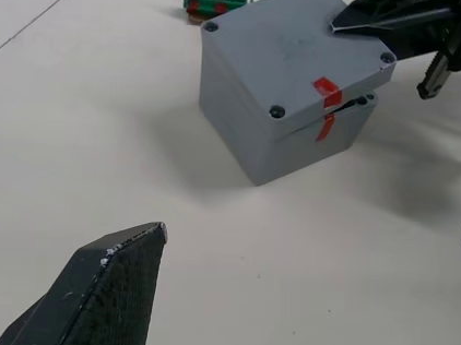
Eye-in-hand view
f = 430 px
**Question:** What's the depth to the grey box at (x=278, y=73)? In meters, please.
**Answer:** around 0.213m

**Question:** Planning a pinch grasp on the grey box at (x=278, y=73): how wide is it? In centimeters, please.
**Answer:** around 10.8cm

